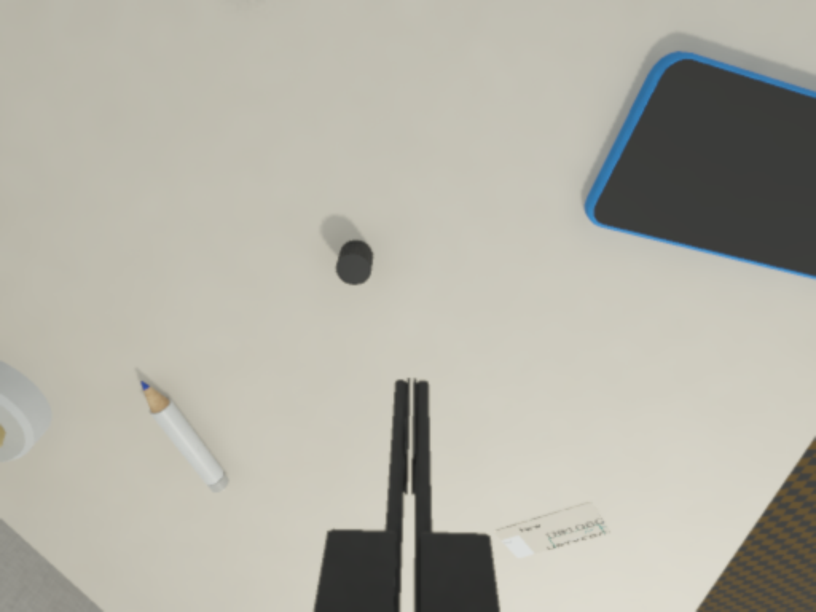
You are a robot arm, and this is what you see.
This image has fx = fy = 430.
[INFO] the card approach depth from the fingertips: 4.2 inches.
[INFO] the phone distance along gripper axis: 4.1 inches.
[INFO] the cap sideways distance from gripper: Left: 1.1 inches.
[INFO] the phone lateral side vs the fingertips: Right.
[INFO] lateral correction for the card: Right: 4.8 inches.
